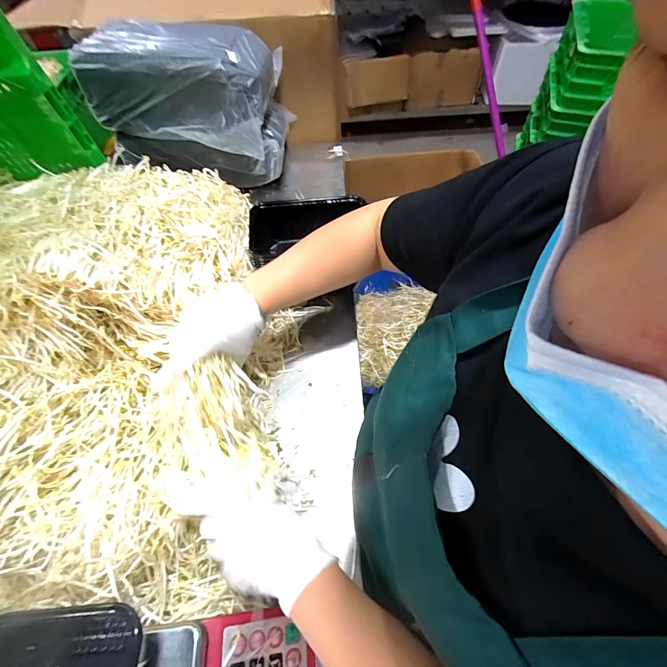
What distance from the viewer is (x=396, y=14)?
6.339 feet

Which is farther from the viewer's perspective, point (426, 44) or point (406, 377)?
point (426, 44)

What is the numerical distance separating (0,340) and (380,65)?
2.151 meters

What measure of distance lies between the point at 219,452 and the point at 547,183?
0.358 meters

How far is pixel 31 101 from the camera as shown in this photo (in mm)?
496

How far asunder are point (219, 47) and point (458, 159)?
1064mm

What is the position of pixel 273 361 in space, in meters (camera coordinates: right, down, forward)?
(-0.090, 0.043, 0.511)

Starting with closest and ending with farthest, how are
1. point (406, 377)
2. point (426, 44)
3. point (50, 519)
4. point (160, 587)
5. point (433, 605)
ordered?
point (433, 605), point (406, 377), point (50, 519), point (160, 587), point (426, 44)

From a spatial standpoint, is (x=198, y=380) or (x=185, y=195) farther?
(x=185, y=195)

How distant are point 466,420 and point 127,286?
16.26 inches

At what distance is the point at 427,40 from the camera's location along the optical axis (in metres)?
1.844

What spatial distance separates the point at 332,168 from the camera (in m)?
0.791

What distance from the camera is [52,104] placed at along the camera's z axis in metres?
0.507

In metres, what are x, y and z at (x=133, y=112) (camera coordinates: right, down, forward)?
(-0.360, -0.397, 0.607)

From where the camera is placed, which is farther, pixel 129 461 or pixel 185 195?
pixel 185 195

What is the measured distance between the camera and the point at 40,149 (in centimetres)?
56.1

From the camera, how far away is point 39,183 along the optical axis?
20.18 inches

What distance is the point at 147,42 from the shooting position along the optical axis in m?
0.567

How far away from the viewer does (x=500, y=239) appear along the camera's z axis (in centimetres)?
22.6

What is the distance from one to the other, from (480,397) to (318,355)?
332mm

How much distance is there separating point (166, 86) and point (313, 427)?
24.12 inches

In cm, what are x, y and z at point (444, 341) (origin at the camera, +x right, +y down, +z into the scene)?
(7.8, 0.6, 23.6)

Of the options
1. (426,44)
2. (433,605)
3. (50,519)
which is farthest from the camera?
(426,44)
